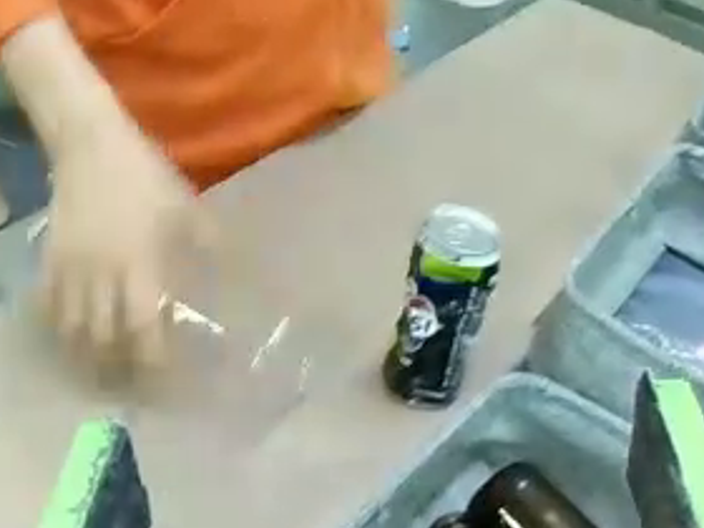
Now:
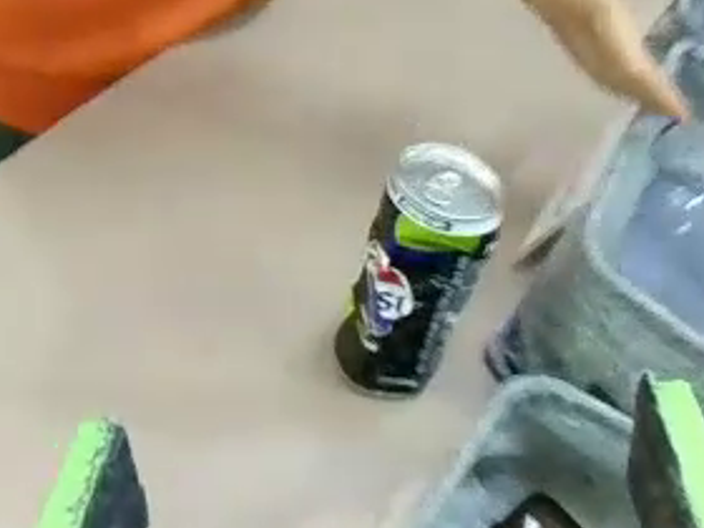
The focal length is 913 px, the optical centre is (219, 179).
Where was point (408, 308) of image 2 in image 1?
[434, 329]
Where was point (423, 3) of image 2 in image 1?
[479, 124]
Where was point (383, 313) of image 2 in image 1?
[414, 333]
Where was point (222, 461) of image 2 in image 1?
[288, 446]
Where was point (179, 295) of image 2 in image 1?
[264, 331]
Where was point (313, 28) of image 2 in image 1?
[384, 143]
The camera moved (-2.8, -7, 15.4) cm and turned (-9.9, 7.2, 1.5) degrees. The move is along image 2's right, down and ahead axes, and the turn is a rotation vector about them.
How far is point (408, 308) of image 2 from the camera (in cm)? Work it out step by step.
Match in image 1: (434, 329)
Lens distortion: small
With the camera's turn undone = (434, 329) rotated by (9.9, -7.2, -1.5) degrees = (315, 164)
Parallax in y = 164 - 308 = -144 px
Pixels from centre = 164 - 179 = -15 px
Depth = (focal length × move down - pixels from centre × move ahead) / parallax = (913 × (-7) - (-15) × 15.4) / (-144) = (-6391 - (-231)) / (-144) = -6160 / (-144) = 42.8 cm
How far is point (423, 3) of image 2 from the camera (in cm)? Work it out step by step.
Match in image 1: (479, 124)
Lens distortion: small
With the camera's turn undone = (479, 124) rotated by (9.9, -7.2, -1.5) degrees = (360, -39)
Parallax in x = 360 - 423 = -63 px
Pixels from centre = 360 - 219 = 141 px
Depth = (focal length × move right - pixels from centre × move ahead) / parallax = (913 × (-2.8) - 141 × 15.4) / (-63) = (-2556.4 - 2171.4) / (-63) = -4727.8 / (-63) = 75.0 cm
